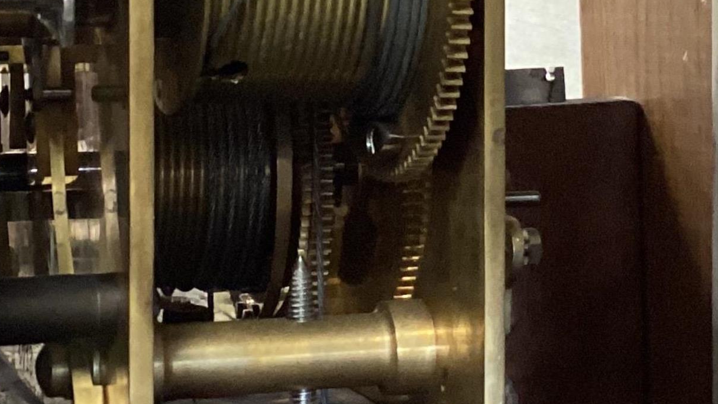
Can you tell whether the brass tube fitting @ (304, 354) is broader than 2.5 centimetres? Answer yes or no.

No.

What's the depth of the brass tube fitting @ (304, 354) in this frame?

52.5 centimetres.

